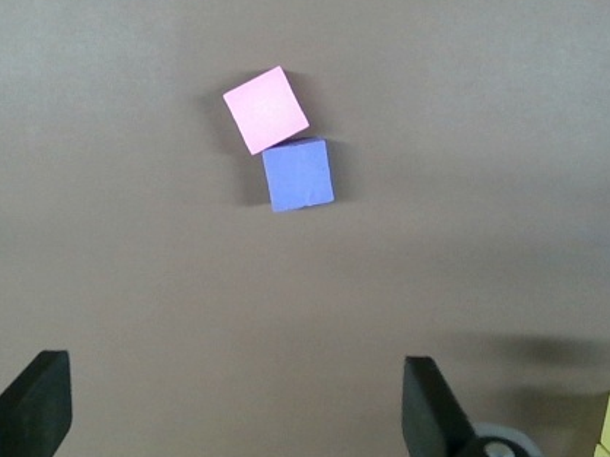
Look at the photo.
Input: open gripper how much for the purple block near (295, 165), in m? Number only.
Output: 0.057
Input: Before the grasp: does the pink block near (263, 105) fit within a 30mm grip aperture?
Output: no
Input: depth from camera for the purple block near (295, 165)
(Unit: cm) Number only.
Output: 52.8
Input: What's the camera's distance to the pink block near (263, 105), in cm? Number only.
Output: 52.0
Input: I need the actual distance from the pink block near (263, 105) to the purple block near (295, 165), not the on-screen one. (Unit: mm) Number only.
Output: 63
